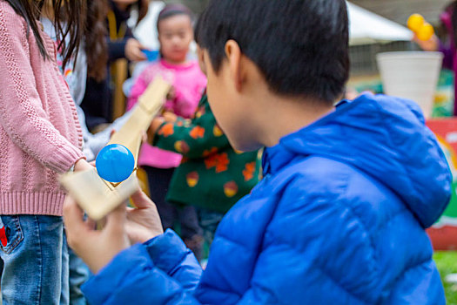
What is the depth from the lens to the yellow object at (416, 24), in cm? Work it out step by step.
Opposite edges: (420, 14), (409, 29)
Physical size across the view ≈ 12.6 cm
Size in pixels = √((420 − 409)² + (29 − 14)²) = 19 px
Focal length ≈ 600 px
Distance from the camera = focal length × physical size / size in pixels = 600 × 12.6 / 19 = 397.9 cm
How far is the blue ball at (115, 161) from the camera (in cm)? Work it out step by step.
Opposite edges: (95, 163), (135, 163)
Physical size across the view ≈ 6.4 cm
Size in pixels = 135 − 95 = 40 px
Distance from the camera = focal length × physical size / size in pixels = 600 × 6.4 / 40 = 96.0 cm
